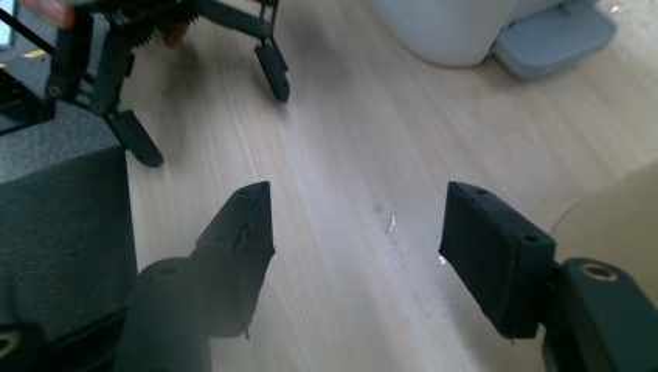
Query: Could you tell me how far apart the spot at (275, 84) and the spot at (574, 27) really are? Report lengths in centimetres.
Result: Straight line: 19.8 cm.
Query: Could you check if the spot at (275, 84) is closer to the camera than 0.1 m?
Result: no
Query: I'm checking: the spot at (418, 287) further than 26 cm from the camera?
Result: no
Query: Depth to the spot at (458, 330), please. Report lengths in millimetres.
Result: The spot at (458, 330) sits about 176 mm away.
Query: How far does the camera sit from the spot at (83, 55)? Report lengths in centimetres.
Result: Approximately 19.2 cm.
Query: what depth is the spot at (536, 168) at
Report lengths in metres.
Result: 0.210 m from the camera.
